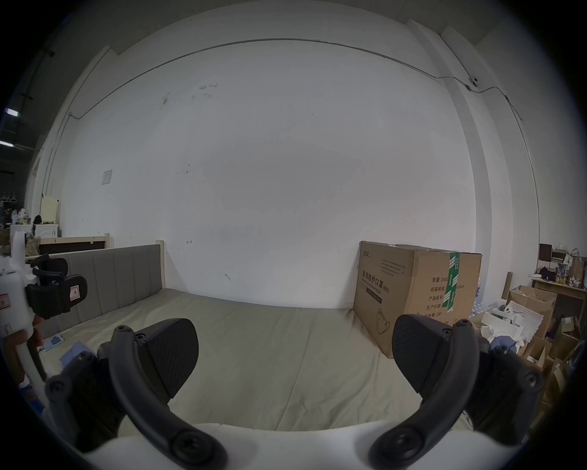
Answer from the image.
The surface at <330, 282> appears at a camera distance of 120 centimetres.
The surface at <295, 184> appears at a camera distance of 118 centimetres.
The surface at <351, 104> appears at a camera distance of 116 centimetres.
